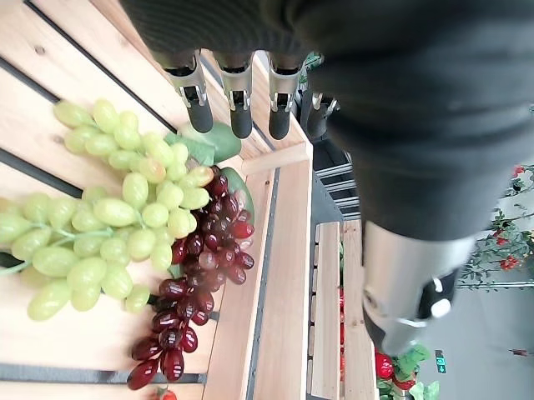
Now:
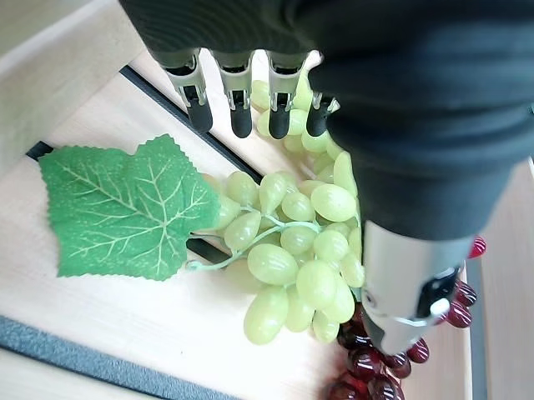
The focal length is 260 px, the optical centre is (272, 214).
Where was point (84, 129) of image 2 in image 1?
out of view
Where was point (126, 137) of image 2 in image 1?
out of view
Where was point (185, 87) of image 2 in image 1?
on the gripper
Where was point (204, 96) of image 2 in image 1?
on the gripper
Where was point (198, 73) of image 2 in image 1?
on the gripper
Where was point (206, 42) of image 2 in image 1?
on the gripper
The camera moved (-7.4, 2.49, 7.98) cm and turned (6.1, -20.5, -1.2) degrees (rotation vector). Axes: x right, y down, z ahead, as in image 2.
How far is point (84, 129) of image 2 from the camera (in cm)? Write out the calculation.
Match in image 1: out of view, so can't triangulate
Depth by eye ≈ 15.0 cm
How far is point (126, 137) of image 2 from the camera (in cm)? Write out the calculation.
Match in image 1: out of view, so can't triangulate
Depth by eye ≈ 16.4 cm
